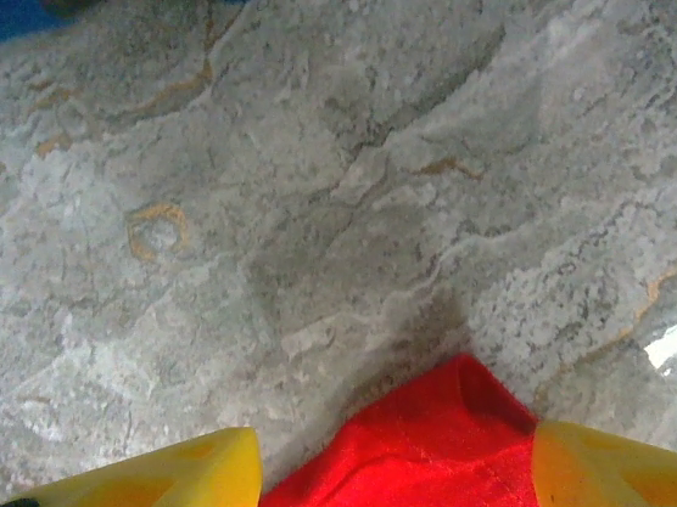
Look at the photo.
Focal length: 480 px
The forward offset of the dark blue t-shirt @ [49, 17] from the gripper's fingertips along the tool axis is 21 mm.
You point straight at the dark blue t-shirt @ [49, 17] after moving 59 mm left and 76 mm up.
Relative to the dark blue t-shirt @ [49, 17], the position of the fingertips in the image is lower.
